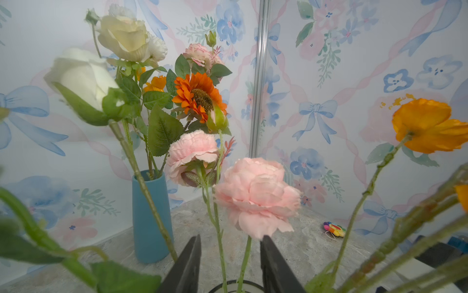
(1) Is 500 millimetres more than the distance from the fingertips to the vase located at x=151, y=250?
Solution: Yes
